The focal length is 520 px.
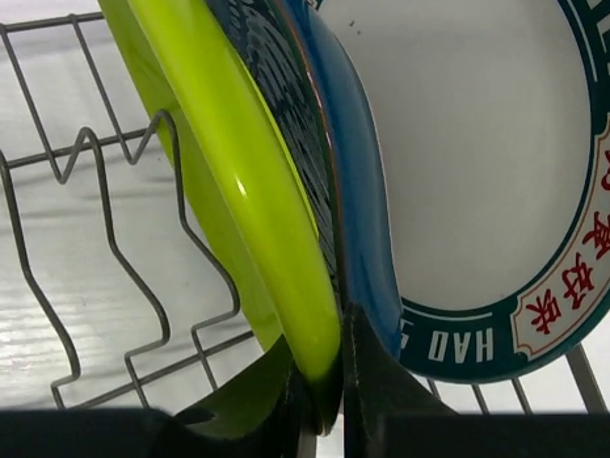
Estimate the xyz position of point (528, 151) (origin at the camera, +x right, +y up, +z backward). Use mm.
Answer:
(72, 25, -164)

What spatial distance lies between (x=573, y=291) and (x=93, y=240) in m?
0.213

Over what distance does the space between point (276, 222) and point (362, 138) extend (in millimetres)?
56

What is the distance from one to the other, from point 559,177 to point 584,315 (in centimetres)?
4.3

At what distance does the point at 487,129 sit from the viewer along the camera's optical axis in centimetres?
17.5

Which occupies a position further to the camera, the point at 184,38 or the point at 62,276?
the point at 62,276

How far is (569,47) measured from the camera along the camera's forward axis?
0.143m

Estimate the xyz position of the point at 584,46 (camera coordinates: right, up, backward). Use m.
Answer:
(0.077, 0.051, -0.138)

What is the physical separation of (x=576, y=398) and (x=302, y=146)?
0.293 m

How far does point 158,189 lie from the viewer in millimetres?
272

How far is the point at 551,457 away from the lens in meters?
0.031

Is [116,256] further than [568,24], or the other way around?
[116,256]

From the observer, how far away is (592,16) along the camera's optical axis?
133 millimetres

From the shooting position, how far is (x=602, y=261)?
14.0 centimetres

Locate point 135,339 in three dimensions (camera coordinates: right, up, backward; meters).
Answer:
(-0.081, -0.053, -0.253)

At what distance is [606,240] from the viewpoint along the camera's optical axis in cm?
13.9

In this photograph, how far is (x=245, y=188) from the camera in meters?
0.097

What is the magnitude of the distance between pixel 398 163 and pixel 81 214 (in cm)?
15.4

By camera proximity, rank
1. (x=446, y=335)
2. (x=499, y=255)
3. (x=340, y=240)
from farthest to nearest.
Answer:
(x=446, y=335) → (x=499, y=255) → (x=340, y=240)

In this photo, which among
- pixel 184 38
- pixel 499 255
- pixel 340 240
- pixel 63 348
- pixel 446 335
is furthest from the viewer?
pixel 63 348

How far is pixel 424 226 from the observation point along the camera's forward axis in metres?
0.209

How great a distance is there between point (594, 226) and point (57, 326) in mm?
206

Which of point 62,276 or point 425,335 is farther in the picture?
point 62,276
